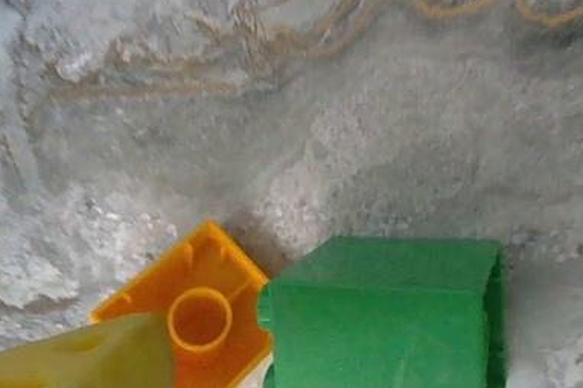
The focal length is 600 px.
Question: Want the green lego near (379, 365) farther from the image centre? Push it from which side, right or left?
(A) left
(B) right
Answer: A

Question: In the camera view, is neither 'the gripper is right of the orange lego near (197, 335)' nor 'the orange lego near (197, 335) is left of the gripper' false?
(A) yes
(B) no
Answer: A

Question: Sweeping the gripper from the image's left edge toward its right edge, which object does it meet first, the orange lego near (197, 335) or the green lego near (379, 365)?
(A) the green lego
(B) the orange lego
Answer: B

